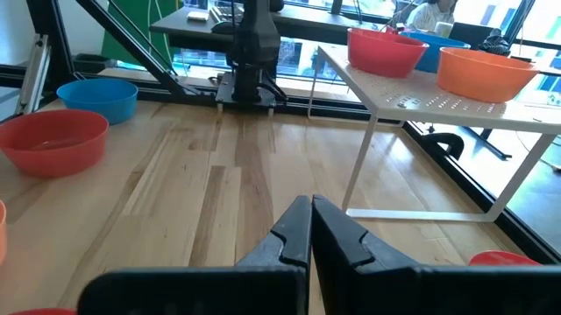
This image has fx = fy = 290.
The 3D distance between the spot at x=115, y=129 and the spot at x=90, y=290 comes to 20.4 in.
Measured from the camera, the spot at x=318, y=235 is 3.4 in away.
Measured in 3D, the distance from the spot at x=251, y=40 to the spot at x=318, y=235 is 20.4 in.
